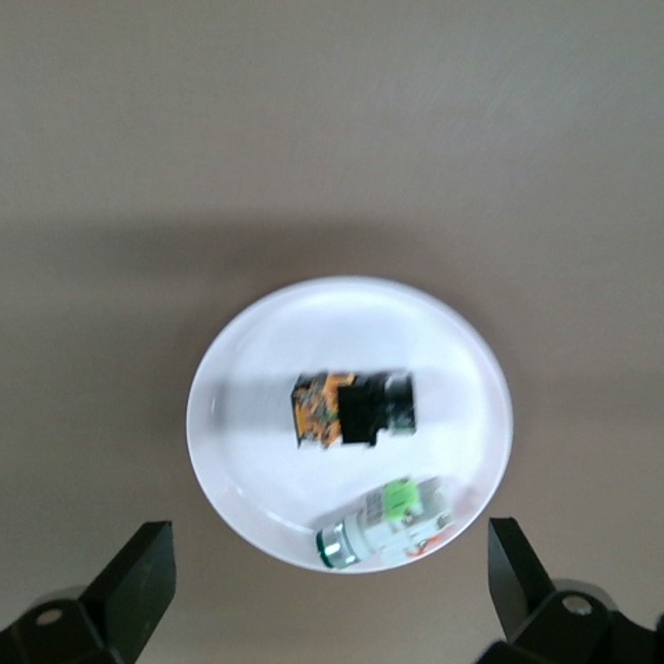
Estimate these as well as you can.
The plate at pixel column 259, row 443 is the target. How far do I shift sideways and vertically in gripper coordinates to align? 51 millimetres left, then 23 millimetres down.
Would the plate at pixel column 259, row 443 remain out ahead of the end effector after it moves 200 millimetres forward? No.
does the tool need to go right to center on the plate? No.
